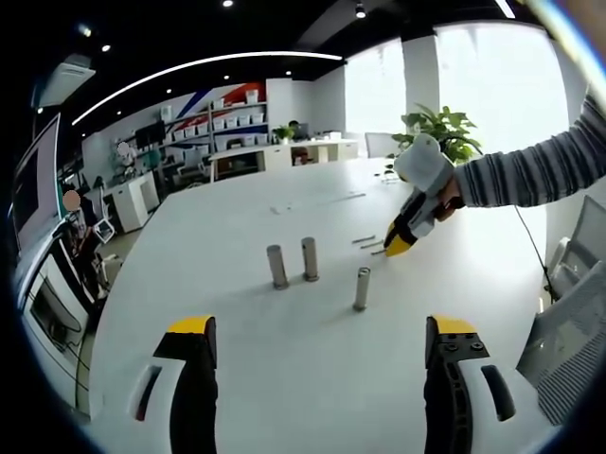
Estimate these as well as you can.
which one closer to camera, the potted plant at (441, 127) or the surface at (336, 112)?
potted plant at (441, 127)
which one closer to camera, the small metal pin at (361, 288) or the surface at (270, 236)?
small metal pin at (361, 288)
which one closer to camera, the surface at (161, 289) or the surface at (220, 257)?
surface at (161, 289)
